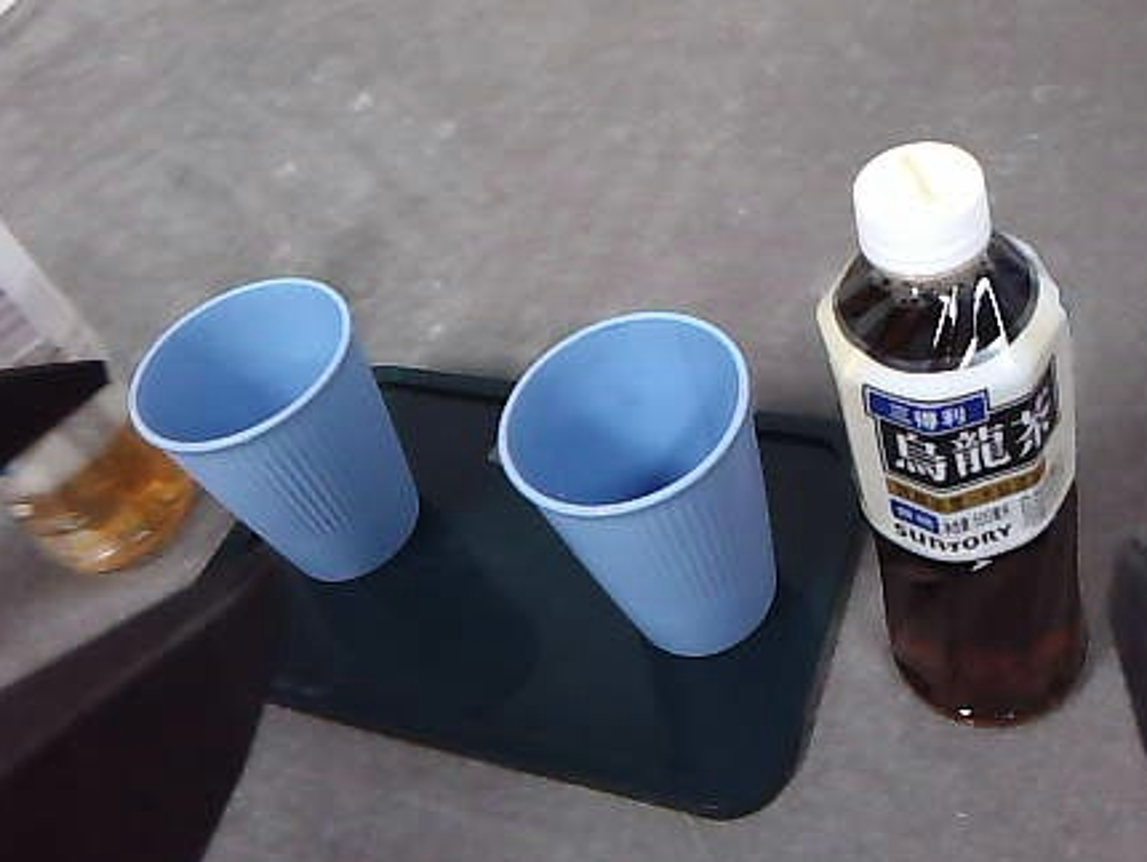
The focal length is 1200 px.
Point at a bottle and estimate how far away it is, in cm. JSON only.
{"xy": [945, 318], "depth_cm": 28.5}
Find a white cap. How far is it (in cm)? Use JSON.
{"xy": [921, 198], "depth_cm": 27.6}
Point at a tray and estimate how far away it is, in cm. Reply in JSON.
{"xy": [481, 647], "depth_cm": 45.3}
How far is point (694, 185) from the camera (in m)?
0.625
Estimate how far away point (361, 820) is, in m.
0.420
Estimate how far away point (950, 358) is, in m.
0.283
